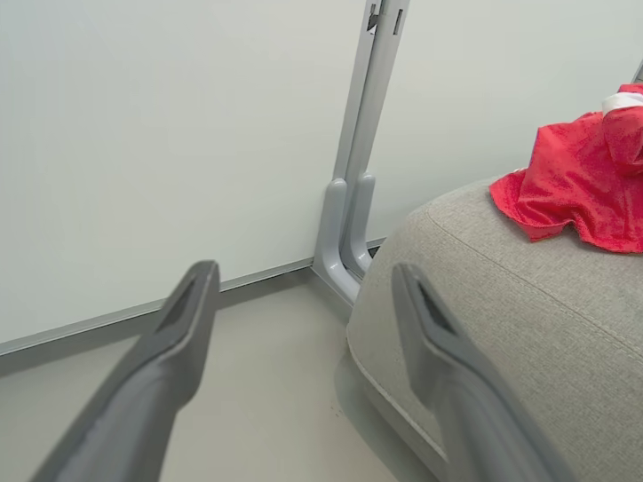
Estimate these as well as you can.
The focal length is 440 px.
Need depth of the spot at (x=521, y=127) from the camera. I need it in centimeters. It's roughly 101.2 cm from the lens.
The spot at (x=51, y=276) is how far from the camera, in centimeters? That's 51.8 cm.
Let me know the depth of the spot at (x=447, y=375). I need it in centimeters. It's roughly 7.8 cm from the lens.
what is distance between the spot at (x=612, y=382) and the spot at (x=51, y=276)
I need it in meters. Around 0.591 m, point to point.
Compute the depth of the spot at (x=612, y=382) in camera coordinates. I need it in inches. Roughly 13.3 in.
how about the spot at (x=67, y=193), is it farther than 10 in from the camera Yes.
